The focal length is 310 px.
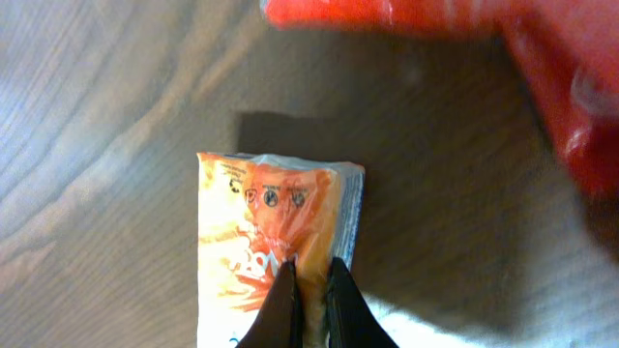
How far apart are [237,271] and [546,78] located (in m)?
0.100

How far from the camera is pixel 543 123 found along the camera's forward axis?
8.1cm

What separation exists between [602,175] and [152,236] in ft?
0.544

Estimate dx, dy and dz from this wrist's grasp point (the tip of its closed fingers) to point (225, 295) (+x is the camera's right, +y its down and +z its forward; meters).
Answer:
(-0.026, 0.004, 0.005)

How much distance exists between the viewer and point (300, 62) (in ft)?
0.359

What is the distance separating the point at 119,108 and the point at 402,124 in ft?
0.442

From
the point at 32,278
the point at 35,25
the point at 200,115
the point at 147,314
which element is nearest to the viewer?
the point at 200,115

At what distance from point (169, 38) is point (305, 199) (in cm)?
10.2

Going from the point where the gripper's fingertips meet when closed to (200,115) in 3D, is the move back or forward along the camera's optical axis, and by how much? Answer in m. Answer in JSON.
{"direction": "forward", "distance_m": 0.036}

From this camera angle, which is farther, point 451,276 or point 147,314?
point 147,314

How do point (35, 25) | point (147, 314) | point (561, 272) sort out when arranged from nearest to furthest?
point (561, 272) → point (147, 314) → point (35, 25)

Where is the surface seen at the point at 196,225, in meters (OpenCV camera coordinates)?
(-0.048, 0.023, 0.136)

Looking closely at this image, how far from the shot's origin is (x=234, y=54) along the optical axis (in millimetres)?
121

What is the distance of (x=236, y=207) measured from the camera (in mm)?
93

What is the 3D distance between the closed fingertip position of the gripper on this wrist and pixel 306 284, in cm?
1.7

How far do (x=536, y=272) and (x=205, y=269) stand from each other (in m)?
0.097

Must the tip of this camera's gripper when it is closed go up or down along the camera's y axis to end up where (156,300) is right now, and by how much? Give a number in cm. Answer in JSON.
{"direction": "down", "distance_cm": 2.7}

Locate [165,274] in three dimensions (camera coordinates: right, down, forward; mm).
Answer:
(-66, 48, 147)

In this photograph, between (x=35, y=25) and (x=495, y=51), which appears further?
(x=35, y=25)

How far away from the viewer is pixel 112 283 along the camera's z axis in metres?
0.166

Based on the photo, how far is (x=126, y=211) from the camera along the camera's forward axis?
0.156 metres

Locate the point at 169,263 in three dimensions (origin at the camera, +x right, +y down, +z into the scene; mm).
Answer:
(-64, 42, 145)

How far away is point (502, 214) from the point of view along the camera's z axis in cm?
8.7

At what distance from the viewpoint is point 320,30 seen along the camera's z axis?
0.345ft

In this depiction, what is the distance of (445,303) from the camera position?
0.312 feet
